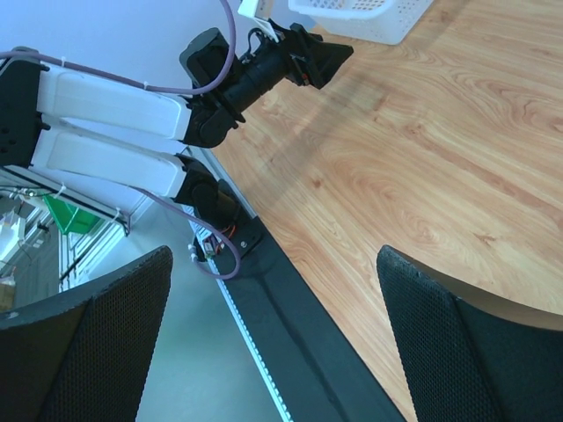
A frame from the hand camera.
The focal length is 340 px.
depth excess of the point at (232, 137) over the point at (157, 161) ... 0.283 metres.
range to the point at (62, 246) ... 1.081 metres.
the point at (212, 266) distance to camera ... 0.627 metres.
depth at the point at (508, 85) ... 0.444 metres.
